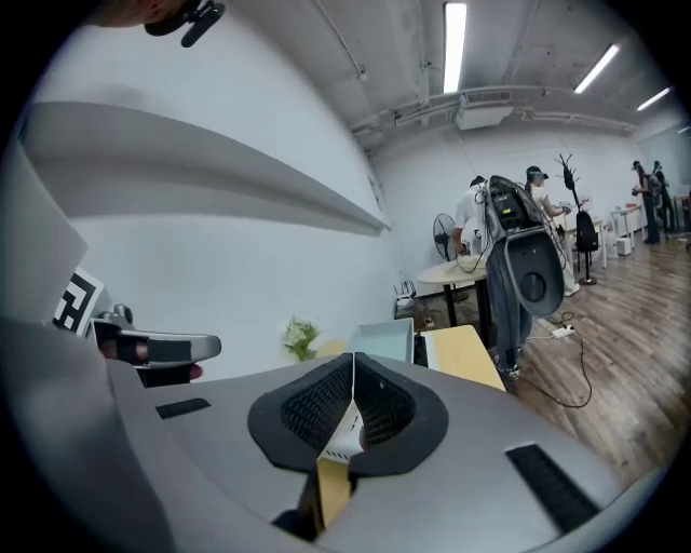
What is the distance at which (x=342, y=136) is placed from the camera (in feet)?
4.727

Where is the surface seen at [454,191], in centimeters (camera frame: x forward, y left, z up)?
(236.8, -182.6, 142.1)

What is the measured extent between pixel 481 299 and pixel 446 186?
2259 mm

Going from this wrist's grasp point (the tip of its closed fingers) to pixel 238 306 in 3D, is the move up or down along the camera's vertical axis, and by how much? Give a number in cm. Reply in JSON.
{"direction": "down", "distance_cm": 4.0}

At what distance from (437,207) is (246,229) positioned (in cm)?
297.1

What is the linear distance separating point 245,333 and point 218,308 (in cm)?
10.5

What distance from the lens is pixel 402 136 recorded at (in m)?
2.504

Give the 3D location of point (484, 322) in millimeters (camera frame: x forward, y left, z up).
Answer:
(1115, -1145, -412)

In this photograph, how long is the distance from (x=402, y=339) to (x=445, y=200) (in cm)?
296.7

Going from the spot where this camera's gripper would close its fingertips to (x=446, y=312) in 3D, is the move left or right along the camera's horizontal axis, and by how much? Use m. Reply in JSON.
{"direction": "right", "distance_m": 1.389}

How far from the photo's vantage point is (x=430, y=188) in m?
2.526

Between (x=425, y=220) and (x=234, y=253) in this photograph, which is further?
(x=425, y=220)

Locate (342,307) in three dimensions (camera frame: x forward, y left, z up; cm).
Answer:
(94.1, 3.3, -19.7)

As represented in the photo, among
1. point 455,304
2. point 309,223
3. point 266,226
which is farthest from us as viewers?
point 455,304

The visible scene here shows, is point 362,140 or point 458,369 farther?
point 362,140

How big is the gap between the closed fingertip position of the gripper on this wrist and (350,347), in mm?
301

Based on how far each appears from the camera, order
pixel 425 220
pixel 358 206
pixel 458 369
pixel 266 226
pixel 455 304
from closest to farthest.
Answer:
pixel 458 369 → pixel 266 226 → pixel 358 206 → pixel 455 304 → pixel 425 220

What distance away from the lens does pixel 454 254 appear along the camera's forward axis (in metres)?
2.277

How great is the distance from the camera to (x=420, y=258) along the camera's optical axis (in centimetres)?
279.7

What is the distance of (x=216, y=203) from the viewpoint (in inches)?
15.24

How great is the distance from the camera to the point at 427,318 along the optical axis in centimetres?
180.0

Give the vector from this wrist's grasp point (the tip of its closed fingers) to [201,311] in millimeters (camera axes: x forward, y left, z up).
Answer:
(207, 352, -40)

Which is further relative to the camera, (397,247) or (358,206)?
(397,247)

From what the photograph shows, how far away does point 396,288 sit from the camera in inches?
99.37

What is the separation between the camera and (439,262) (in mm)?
2666

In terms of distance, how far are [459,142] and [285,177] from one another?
3.391 m

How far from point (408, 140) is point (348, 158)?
6.993 feet
